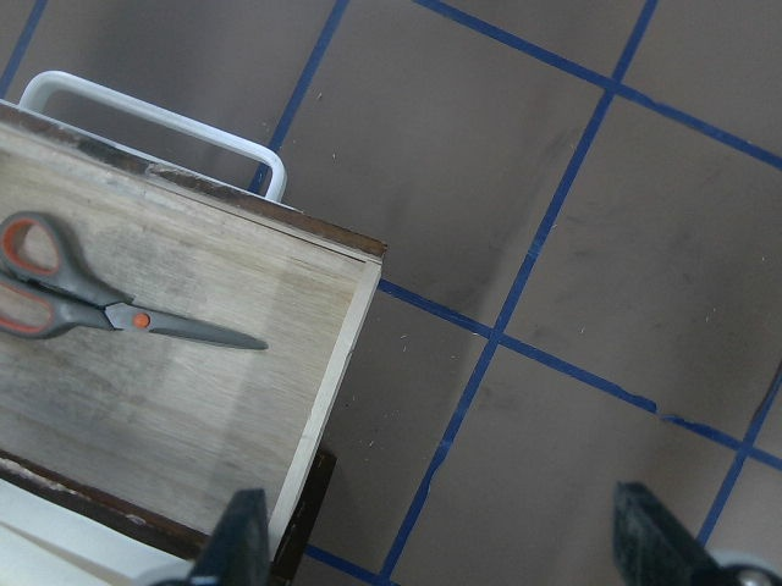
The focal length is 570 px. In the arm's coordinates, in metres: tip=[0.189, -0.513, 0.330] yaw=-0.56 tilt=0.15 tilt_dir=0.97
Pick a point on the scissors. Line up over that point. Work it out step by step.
Scissors: pixel (75, 298)
Spot straight below the gripper: (409, 378)
Offset right in the picture ~ -0.219 m
Offset up in the picture ~ 0.071 m
Picture right, in the arm's axes = (cos(yaw), sin(yaw)) = (cos(-0.56), sin(-0.56)) = (0.847, -0.531)
Picture up, in the arm's axes = (-sin(yaw), cos(yaw)) = (0.531, 0.847)
Move = offset right * picture right + offset up * picture up = -0.219 * (0.847, -0.531) + 0.071 * (0.531, 0.847) = (-0.148, 0.176) m
New position = tip + move = (0.189, -0.513) + (-0.148, 0.176) = (0.041, -0.337) m
Distance to move = sqrt((-0.148)**2 + 0.176**2) = 0.230 m
Lined up before moving (within 0.02 m)? 0.230 >= 0.02, so no
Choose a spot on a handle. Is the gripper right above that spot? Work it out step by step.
Handle: pixel (50, 82)
Spot straight below the gripper: (409, 378)
Offset right in the picture ~ -0.218 m
Offset up in the picture ~ 0.203 m
Picture right, in the arm's axes = (cos(yaw), sin(yaw)) = (cos(-0.56), sin(-0.56)) = (0.847, -0.531)
Picture up, in the arm's axes = (-sin(yaw), cos(yaw)) = (0.531, 0.847)
Move = offset right * picture right + offset up * picture up = -0.218 * (0.847, -0.531) + 0.203 * (0.531, 0.847) = (-0.077, 0.288) m
New position = tip + move = (0.189, -0.513) + (-0.077, 0.288) = (0.112, -0.225) m
Distance to move = sqrt((-0.077)**2 + 0.288**2) = 0.298 m
Lined up (within 0.02 m)? 0.298 >= 0.02, so no
